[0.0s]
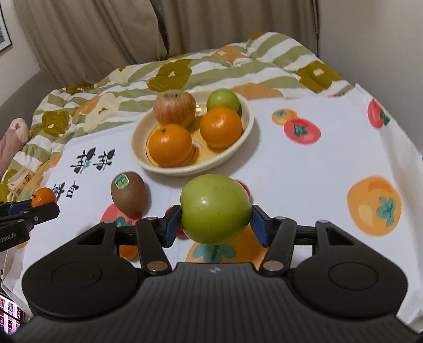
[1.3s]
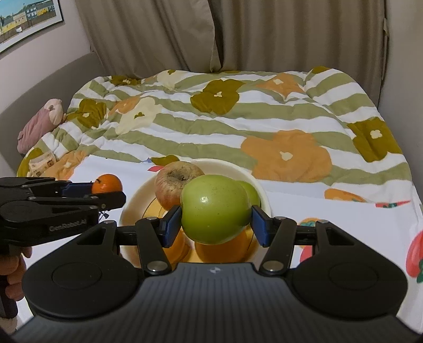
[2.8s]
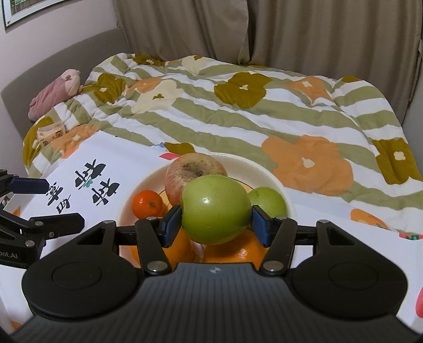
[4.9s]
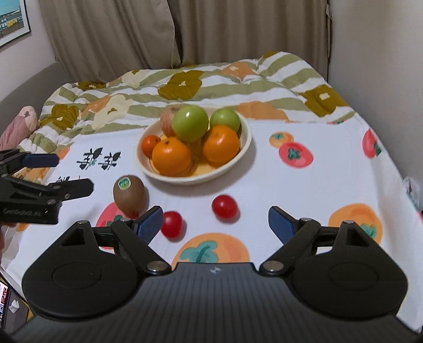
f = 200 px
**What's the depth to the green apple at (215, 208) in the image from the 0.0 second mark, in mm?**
I'd say 119 millimetres.

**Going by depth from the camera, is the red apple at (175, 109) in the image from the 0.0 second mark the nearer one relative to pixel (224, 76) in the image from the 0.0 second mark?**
yes

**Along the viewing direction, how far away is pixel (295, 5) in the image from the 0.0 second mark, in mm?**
I'd estimate 908 millimetres.

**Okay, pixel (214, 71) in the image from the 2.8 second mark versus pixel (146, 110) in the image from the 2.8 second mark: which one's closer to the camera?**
Pixel (146, 110) in the image from the 2.8 second mark.

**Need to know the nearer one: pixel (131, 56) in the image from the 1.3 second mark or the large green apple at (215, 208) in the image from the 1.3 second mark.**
The large green apple at (215, 208) in the image from the 1.3 second mark is nearer the lens.

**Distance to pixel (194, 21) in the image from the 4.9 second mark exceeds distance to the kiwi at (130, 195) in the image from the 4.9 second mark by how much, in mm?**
About 790 millimetres.

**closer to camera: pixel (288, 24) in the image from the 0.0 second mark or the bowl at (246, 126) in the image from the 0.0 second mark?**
The bowl at (246, 126) in the image from the 0.0 second mark is closest.

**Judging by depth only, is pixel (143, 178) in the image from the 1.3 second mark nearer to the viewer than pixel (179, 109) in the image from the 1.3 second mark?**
yes

